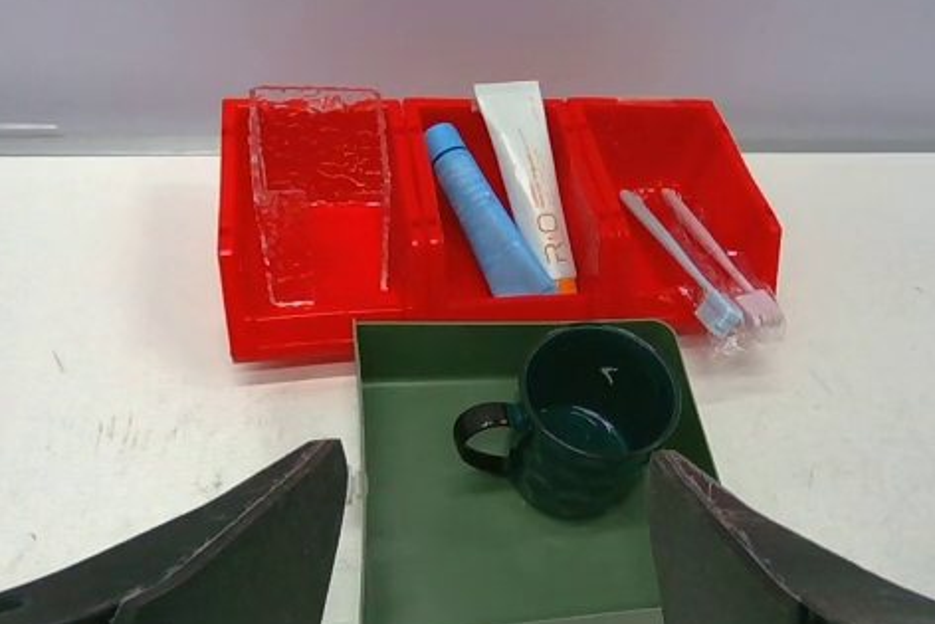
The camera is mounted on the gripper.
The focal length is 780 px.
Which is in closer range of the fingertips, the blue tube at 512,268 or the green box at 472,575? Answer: the green box
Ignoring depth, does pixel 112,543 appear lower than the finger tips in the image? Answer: yes
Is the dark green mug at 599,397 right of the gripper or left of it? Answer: right
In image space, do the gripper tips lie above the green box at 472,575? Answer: yes
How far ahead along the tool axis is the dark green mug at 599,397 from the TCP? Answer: 21.4 cm
